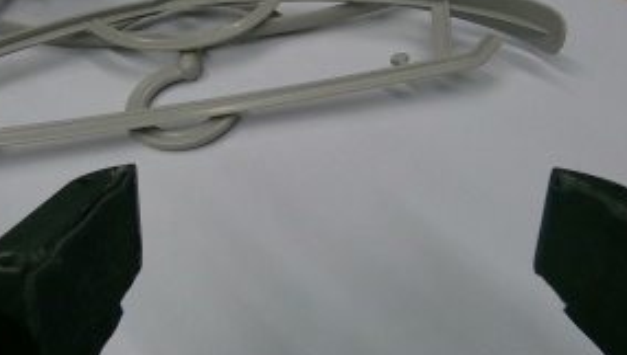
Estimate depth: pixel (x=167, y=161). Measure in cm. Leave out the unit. 23.9
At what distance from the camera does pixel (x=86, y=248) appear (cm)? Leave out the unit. 7.3
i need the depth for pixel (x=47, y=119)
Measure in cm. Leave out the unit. 25.9
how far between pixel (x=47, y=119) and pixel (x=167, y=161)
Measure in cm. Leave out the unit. 8.2
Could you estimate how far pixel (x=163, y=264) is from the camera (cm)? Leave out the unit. 20.4
